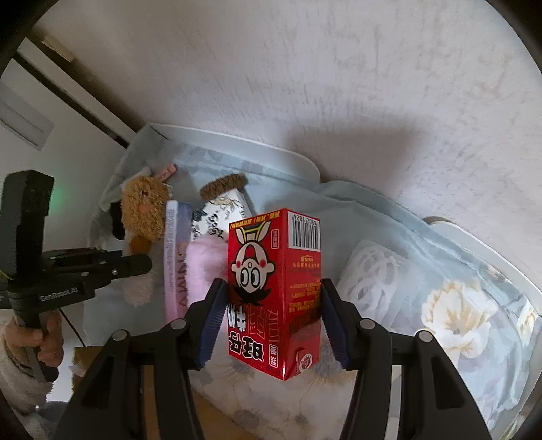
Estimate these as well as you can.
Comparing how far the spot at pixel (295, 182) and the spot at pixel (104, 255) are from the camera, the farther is the spot at pixel (295, 182).
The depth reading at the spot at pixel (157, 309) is 19 cm.
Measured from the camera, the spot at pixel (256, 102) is 12 cm away.
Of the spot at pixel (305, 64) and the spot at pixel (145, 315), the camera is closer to the spot at pixel (305, 64).
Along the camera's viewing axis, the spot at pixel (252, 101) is 12 cm out.
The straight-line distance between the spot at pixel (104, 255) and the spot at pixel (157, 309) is 11 cm.
